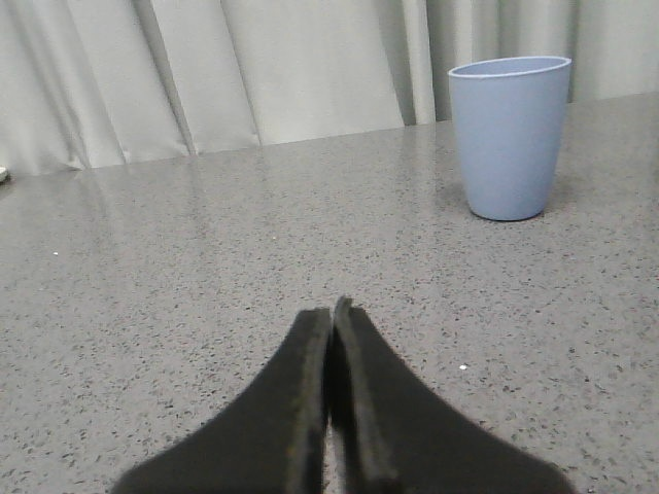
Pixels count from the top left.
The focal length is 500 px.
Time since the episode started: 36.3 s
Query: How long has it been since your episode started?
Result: 36.3 seconds
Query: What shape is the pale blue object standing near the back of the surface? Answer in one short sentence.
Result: It is a round, tapered shape that is wider at the top than at the base.
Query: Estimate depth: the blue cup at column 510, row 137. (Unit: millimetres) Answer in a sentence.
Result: The depth is 329 mm.
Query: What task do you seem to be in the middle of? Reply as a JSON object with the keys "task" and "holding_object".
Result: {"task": "unclear, possibly approaching the cup", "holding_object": false}
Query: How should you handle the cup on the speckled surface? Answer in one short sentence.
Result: Grip it gently by its sides and keep it upright so it doesn't tip over.
